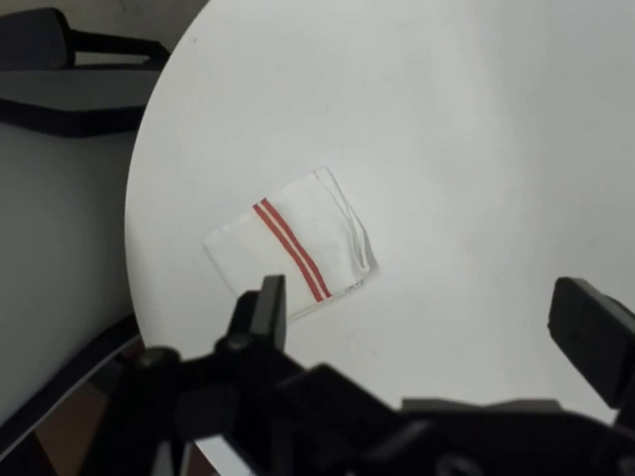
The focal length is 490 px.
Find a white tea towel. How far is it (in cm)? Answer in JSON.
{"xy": [296, 238], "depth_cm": 57.8}
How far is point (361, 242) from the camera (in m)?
0.550
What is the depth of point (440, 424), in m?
0.089
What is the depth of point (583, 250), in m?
0.476
